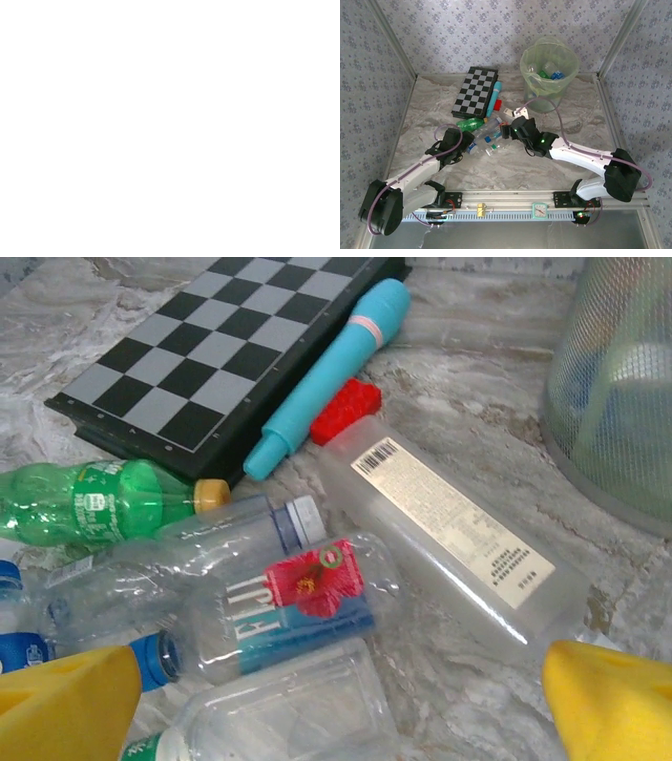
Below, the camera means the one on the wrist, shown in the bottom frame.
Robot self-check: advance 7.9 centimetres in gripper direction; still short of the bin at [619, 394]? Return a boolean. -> true
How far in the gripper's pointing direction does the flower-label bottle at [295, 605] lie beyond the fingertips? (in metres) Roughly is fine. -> approx. 0.11 metres
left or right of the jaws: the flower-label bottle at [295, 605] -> left
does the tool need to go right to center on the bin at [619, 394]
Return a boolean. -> true
